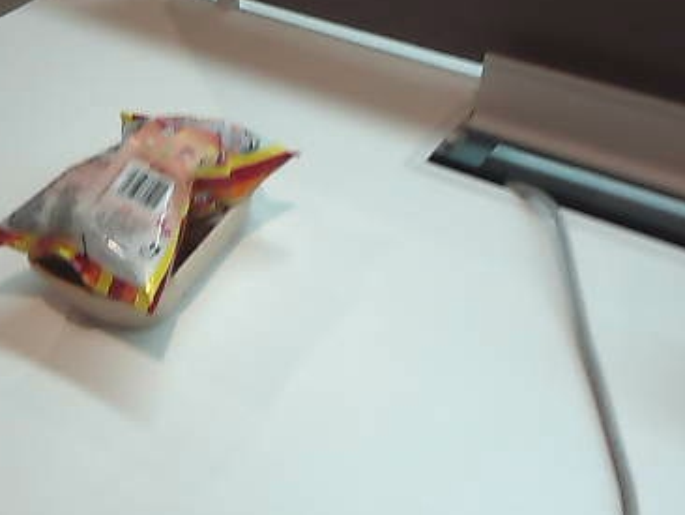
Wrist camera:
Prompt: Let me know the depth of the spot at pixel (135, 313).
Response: 57.4 centimetres

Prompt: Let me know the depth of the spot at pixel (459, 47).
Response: 78.9 centimetres

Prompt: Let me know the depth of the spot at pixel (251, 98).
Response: 79.1 centimetres

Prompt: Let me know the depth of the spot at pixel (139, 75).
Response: 82.4 centimetres

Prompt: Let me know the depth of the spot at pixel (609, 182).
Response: 69.7 centimetres

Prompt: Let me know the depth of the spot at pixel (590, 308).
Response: 59.3 centimetres

